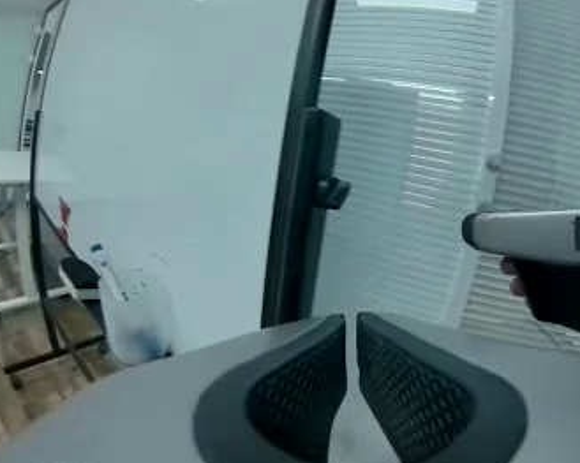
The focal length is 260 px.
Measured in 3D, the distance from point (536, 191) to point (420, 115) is 344 mm.
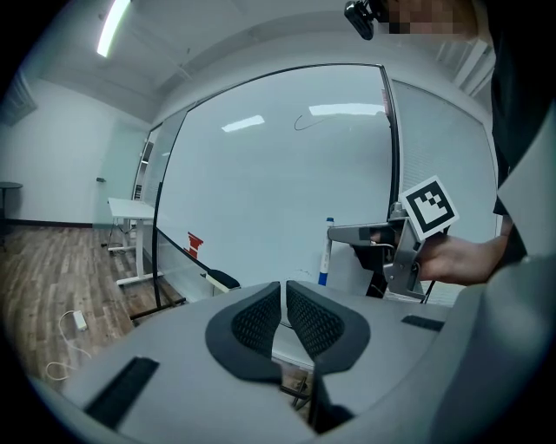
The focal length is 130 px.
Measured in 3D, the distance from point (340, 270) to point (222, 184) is 478 mm.
